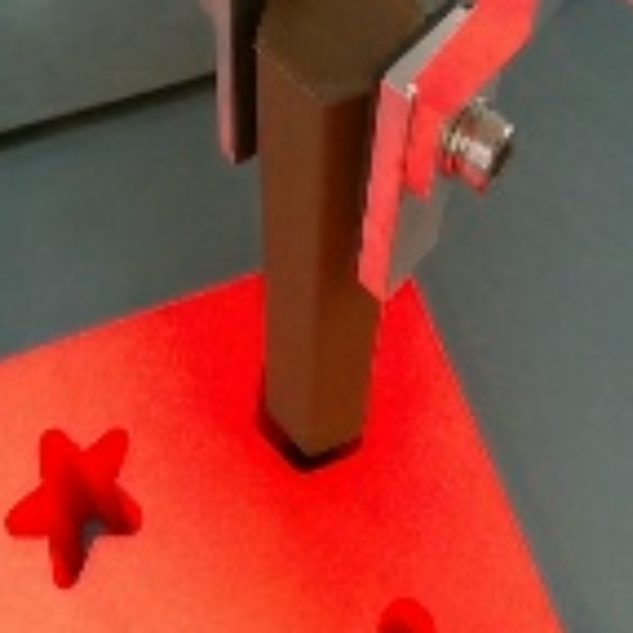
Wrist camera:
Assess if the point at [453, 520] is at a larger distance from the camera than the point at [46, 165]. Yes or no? no
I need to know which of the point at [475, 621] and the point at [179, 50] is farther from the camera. the point at [179, 50]
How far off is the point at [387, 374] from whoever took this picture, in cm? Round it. ~21 cm
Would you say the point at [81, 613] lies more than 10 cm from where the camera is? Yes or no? yes
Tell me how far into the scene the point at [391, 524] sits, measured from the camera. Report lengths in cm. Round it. ~19 cm
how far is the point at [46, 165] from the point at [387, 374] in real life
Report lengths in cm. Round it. ~19 cm
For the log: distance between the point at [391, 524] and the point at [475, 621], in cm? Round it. ~3 cm
